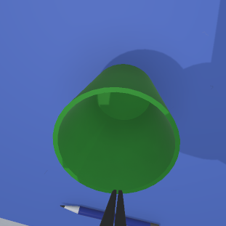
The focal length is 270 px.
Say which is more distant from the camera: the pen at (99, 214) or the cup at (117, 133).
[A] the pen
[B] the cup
[A] the pen
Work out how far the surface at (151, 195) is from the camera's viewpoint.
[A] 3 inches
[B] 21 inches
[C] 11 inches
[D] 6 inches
[C] 11 inches
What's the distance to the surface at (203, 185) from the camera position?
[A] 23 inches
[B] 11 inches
[B] 11 inches
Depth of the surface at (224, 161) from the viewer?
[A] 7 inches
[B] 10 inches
[B] 10 inches
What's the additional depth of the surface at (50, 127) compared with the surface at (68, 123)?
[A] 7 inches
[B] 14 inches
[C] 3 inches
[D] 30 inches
[C] 3 inches
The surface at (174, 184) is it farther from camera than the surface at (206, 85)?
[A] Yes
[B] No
[A] Yes
